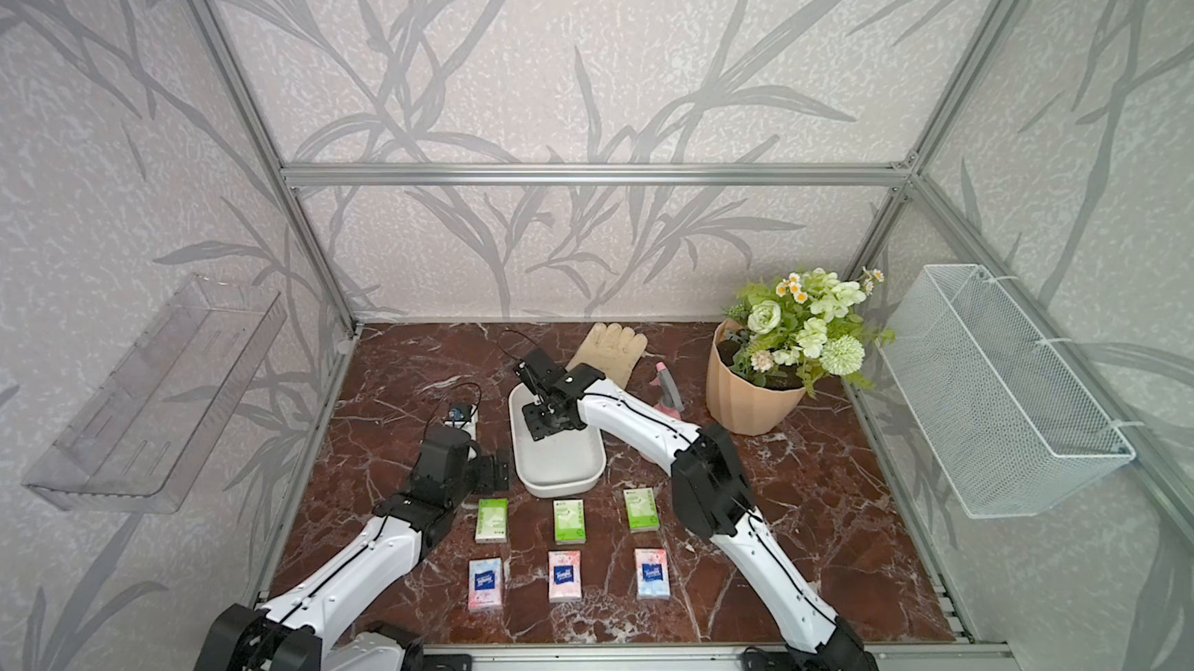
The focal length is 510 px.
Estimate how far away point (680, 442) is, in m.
0.641
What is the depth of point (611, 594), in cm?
83.1
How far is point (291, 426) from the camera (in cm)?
103.5
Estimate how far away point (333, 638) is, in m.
0.471
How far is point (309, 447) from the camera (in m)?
1.064
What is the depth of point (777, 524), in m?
0.911
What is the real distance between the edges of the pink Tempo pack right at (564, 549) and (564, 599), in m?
0.076
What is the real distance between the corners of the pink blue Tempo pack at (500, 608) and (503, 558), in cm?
7.5
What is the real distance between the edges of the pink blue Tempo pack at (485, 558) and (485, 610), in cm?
7.7
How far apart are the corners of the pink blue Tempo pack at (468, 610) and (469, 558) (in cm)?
7.8
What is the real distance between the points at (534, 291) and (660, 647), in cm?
77.8
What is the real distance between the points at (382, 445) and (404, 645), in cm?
44.9
